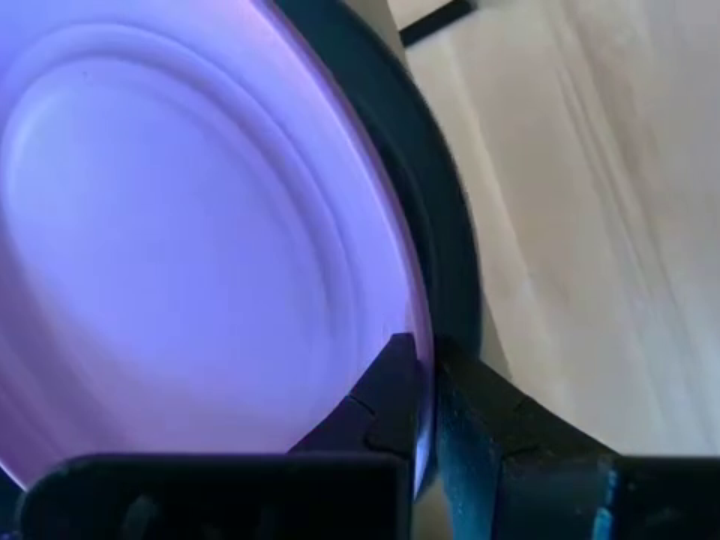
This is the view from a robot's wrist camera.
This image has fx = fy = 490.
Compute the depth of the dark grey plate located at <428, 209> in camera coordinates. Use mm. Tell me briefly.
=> The camera is separated from the dark grey plate located at <428, 209> by 103mm.
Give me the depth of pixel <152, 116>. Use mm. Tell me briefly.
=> Seen from the camera, pixel <152, 116> lies at a depth of 136mm.
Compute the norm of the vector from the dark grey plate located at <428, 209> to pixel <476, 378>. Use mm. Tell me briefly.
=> distance from the dark grey plate located at <428, 209> to pixel <476, 378> is roughly 39mm
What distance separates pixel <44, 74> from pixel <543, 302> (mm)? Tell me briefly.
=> From pixel <44, 74> to pixel <543, 302> it is 250mm.
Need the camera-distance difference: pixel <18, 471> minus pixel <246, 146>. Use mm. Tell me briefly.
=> From the viewpoint, pixel <18, 471> is farther than pixel <246, 146> by approximately 52mm.
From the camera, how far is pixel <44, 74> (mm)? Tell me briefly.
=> From the viewpoint of this photo, pixel <44, 74> is 144mm away.
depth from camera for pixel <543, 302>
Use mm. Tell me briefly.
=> The z-distance from the camera to pixel <543, 302> is 277mm.
